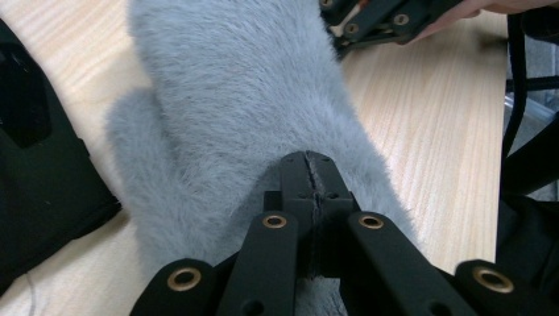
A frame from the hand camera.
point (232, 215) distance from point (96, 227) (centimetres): 7
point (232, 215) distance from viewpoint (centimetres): 10
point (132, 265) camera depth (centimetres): 13
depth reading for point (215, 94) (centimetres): 12
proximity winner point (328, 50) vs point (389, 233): point (389, 233)
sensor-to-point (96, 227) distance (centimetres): 13
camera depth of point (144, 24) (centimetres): 12
